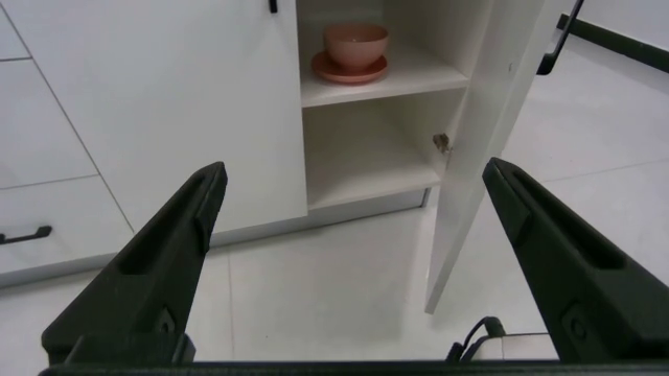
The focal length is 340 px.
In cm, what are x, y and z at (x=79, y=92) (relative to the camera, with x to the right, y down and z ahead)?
(-40.2, -16.6, 53.0)

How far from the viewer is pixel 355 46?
68.0 centimetres

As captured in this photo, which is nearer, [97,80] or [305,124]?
[97,80]

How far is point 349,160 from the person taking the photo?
947mm

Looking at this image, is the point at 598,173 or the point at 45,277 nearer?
the point at 45,277

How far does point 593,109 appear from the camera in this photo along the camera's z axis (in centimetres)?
145.9

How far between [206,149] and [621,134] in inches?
61.01

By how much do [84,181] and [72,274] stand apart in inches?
13.16

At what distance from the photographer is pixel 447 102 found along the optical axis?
799mm

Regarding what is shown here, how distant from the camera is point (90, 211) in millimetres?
673

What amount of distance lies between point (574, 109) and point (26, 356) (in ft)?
6.436

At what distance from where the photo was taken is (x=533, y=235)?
0.101m

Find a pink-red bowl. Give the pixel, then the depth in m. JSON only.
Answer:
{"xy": [355, 44], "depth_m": 0.676}

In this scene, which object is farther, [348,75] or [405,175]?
[405,175]

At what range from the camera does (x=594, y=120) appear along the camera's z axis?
1.394 m

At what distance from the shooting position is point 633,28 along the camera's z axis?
67.36 inches

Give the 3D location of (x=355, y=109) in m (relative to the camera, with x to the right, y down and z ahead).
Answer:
(0.068, -0.283, 1.095)

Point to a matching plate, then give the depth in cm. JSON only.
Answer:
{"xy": [350, 71], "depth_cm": 71.1}

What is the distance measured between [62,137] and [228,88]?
0.955 ft
